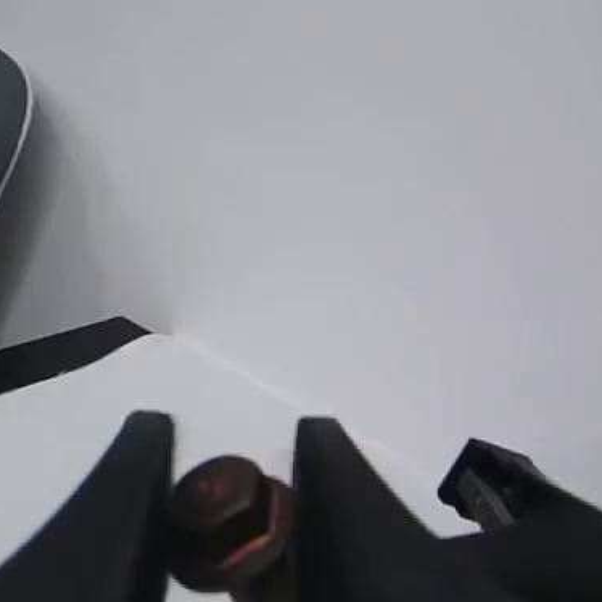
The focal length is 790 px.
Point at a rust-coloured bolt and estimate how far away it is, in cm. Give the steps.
Pixel: (229, 512)
Endpoints: (230, 456), (230, 591)
Size in the image = 591 - 456 = 135 px
Actual size: about 1.8 cm
Distance = focal length * actual size / size in the image = 790 * 1.8 / 135 = 10.5 cm
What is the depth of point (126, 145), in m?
0.856
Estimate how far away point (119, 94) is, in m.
0.847
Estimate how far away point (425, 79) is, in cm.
66.4
